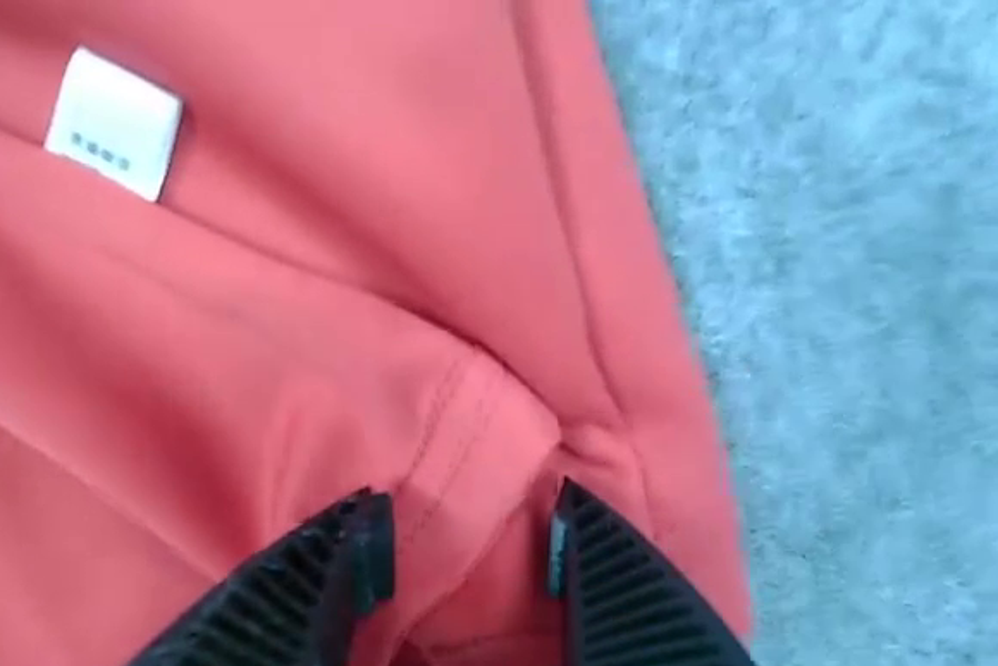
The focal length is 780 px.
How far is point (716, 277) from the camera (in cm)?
12.8
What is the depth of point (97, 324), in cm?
13.1
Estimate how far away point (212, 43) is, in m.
0.112
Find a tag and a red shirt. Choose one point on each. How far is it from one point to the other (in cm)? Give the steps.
Tag: pixel (112, 126), depth ≈ 12.0 cm
Red shirt: pixel (240, 343), depth ≈ 13.2 cm
Offset in the image plane ≈ 3.6 cm
Depth offset = 13.2 − 12.0 = 1.2 cm
Total distance = √(offset in the image plane² + depth offset²) = √(3.6² + 1.2²) = 3.8 cm
